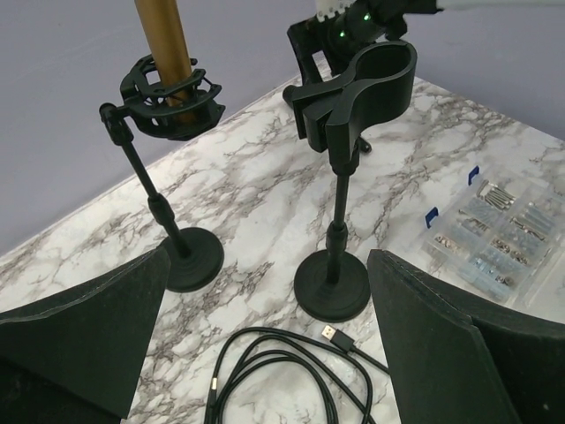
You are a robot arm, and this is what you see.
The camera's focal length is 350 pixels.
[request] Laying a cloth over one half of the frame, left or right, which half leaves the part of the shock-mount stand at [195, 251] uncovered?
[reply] Right
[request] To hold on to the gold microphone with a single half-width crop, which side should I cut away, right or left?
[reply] Right
